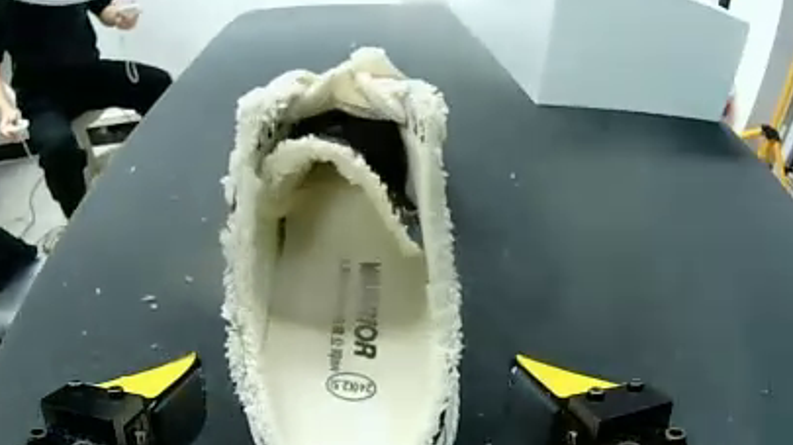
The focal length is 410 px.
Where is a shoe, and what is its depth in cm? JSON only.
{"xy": [343, 298], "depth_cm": 16.5}
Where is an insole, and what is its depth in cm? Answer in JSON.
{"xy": [347, 353], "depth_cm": 14.7}
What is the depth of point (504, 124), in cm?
32.9
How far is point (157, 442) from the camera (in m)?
0.078
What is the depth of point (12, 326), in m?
0.181
